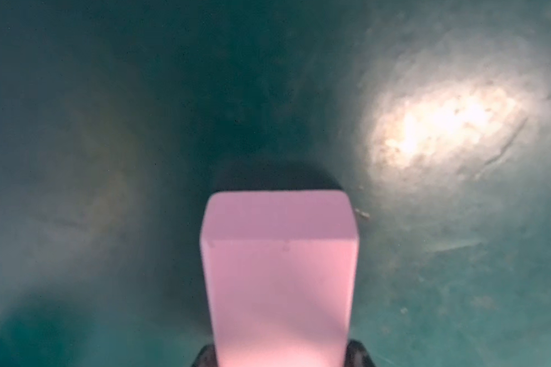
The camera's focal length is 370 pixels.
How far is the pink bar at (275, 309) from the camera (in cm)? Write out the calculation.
Physical size ≈ 2.9 cm
Edges: (210, 310), (350, 308)
Size in the image = sqrt((350 - 210)^2 + (310 - 308)^2) = 140 px
Depth = focal length * physical size / size in the image = 370 * 2.9 / 140 = 7.7 cm
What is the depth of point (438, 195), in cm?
8.4
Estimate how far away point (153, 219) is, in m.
0.087
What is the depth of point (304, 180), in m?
0.082
